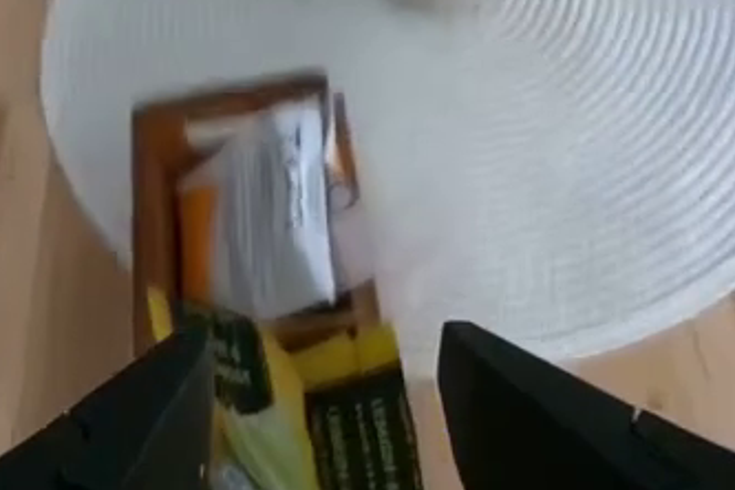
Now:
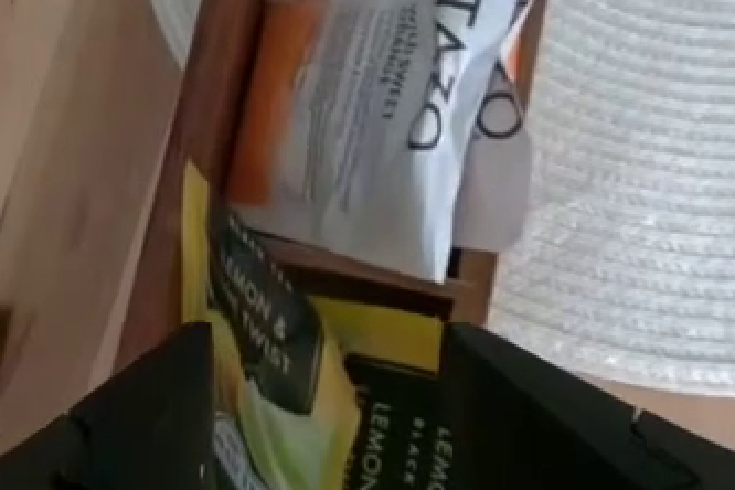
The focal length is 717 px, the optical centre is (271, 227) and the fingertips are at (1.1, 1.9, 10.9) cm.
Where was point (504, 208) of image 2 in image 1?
[363, 249]
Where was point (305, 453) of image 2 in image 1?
[280, 441]
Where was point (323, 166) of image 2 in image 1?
[242, 269]
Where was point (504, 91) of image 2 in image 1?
[337, 181]
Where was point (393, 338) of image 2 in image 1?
[331, 361]
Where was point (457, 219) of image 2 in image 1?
[335, 263]
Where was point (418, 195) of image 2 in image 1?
[301, 252]
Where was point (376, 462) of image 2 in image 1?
[341, 449]
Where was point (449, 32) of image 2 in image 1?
[287, 154]
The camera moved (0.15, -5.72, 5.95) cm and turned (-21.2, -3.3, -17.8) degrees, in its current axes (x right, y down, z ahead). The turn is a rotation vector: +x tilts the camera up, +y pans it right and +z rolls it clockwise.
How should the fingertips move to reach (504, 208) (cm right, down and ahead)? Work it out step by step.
In image 1: (363, 249)
Lens distortion: small
Corrected for the turn = (363, 249) rotated by (21.2, 3.3, 17.8) degrees = (442, 14)
Disparity in y = 14 - 208 = -194 px
Pixels from centre = 14 - 227 = -213 px
Depth = (focal length * move down - pixels from centre * move ahead) / disparity = (717 * (-5.72) - (-213) * 5.95) / (-194) = (-4101.24 - (-1267.35)) / (-194) = -2833.89 / (-194) = 14.6 cm
Right of the camera = (x - centre x) * depth / focal length = (504 - 271) * 14.6 / 717 = 4.7 cm
Down from the camera = (y - centre y) * depth / focal length = (208 - 227) * 14.6 / 717 = -0.4 cm
From the fingertips = (right, down, depth) - fingertips = (4.7, -0.4, 14.6) - (1.1, 1.9, 10.9) = (3.6, -2.3, 3.7) cm
Would the fingertips close on that exact spot? no
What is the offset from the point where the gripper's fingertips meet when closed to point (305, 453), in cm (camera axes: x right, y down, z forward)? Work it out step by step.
In image 1: (280, 441)
Lens distortion: small
Corrected for the turn = (280, 441) rotated by (21.2, 3.3, 17.8) degrees = (297, 173)
Disparity in y = 173 - 453 = -280 px
Pixels from centre = 173 - 227 = -54 px
Depth = (focal length * move down - pixels from centre * move ahead) / disparity = (717 * (-5.72) - (-54) * 5.95) / (-280) = (-4101.24 - (-321.3)) / (-280) = -3779.94 / (-280) = 13.5 cm
Right of the camera = (x - centre x) * depth / focal length = (305 - 271) * 13.5 / 717 = 0.6 cm
Down from the camera = (y - centre y) * depth / focal length = (453 - 227) * 13.5 / 717 = 4.3 cm
From the fingertips = (right, down, depth) - fingertips = (0.6, 4.3, 13.5) - (1.1, 1.9, 10.9) = (-0.5, 2.4, 2.6) cm
Would the fingertips close on that exact spot? no
